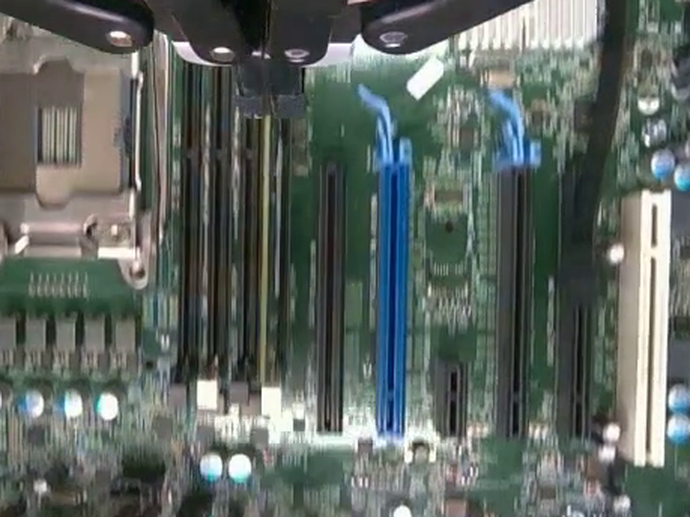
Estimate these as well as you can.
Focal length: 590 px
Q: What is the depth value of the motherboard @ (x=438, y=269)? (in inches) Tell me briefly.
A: Estimated at 8.1 inches.
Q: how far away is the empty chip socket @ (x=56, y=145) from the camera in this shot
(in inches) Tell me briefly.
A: Estimated at 7.9 inches.
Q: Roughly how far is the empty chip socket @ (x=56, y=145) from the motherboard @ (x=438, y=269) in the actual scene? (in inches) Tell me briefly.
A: It's about 5.5 inches.
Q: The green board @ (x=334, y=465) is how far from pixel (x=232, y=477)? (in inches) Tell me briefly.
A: Just about 1.4 inches.
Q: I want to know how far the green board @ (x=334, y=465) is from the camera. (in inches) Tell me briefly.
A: It's about 8.0 inches away.
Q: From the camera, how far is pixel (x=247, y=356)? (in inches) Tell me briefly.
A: Roughly 7.8 inches from the viewpoint.
